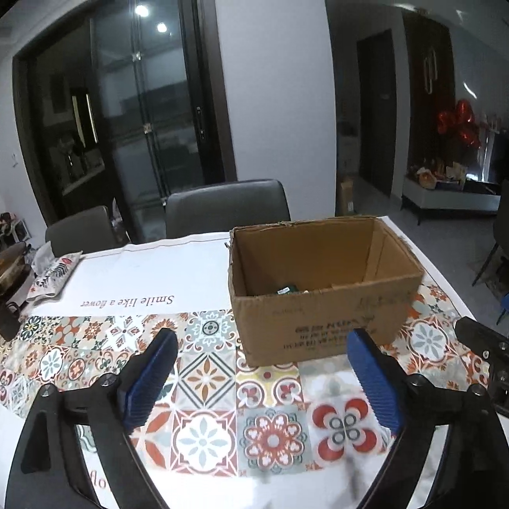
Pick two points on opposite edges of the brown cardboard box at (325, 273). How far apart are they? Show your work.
Real size ≈ 19.8 cm
Opposite edges: (320, 220), (334, 354)
Size in pixels = √((334 - 320)² + (354 - 220)²) = 135 px
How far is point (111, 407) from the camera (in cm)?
5.9
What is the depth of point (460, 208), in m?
1.857
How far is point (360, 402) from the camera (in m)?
0.268
